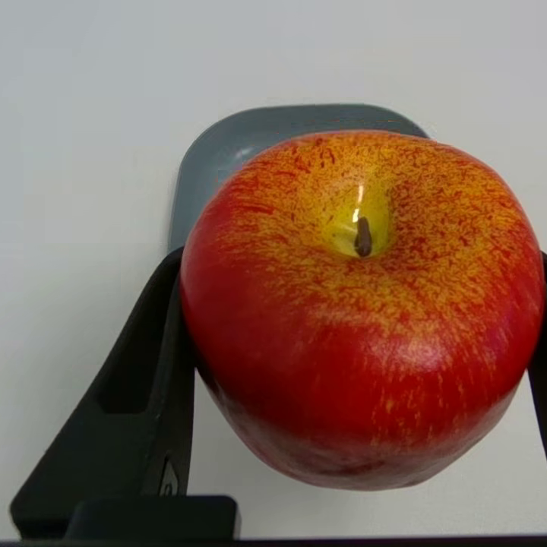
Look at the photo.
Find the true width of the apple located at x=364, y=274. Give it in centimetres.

6.6

